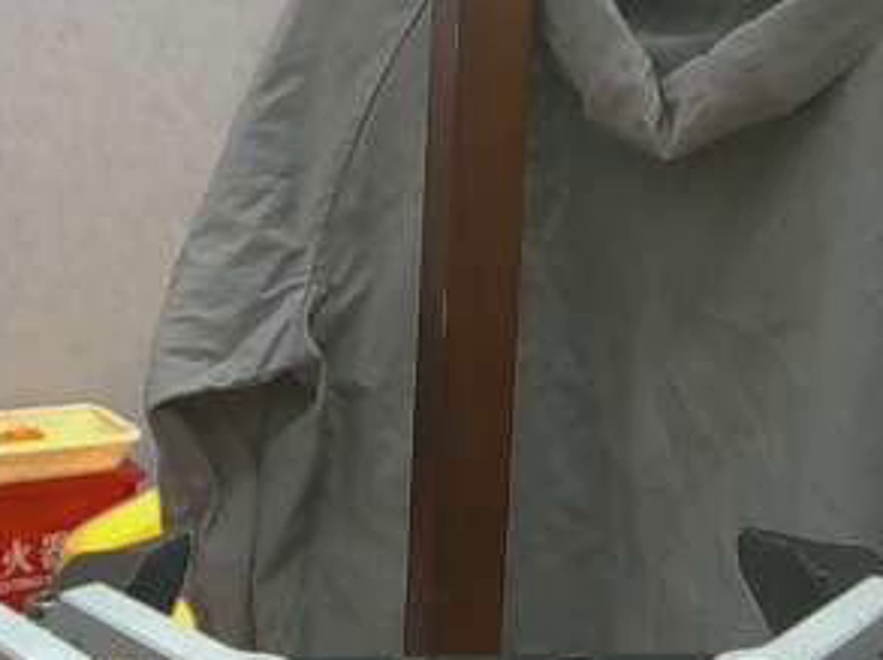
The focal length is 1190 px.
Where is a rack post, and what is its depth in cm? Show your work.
Pixel: (471, 191)
Opposite edges: (431, 95), (524, 99)
Size in the image = √((524 - 431)² + (99 - 95)²) = 93 px
Physical size ≈ 4.3 cm
Distance = focal length × physical size / size in the image = 1190 × 4.3 / 93 = 55.0 cm
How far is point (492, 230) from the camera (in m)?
0.54
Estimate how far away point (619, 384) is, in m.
0.56
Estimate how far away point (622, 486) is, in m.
0.57
